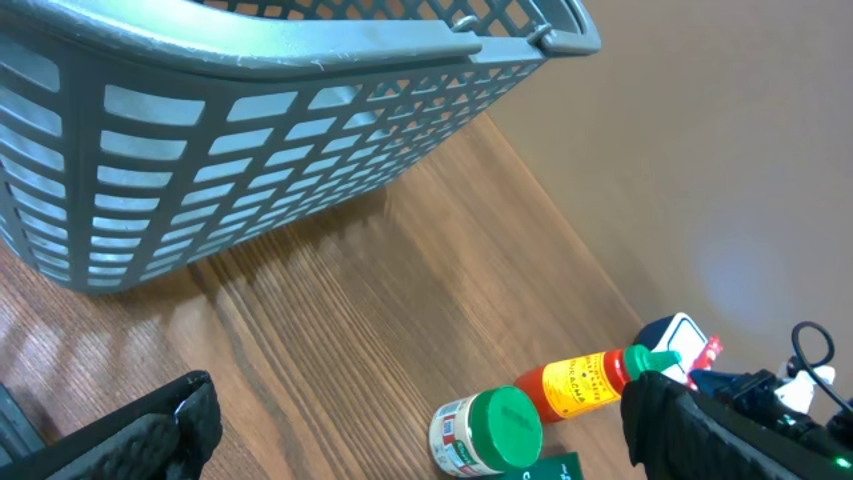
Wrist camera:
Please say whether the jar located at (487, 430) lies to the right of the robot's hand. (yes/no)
yes
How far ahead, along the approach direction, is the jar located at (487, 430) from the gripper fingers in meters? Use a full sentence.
Measured along the approach axis, the fingertips are short of the jar located at (487, 430) by 0.173 m.
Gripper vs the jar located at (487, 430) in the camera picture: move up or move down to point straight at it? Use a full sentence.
As shown by the wrist cam, the gripper reaches the jar located at (487, 430) in aim by moving down.
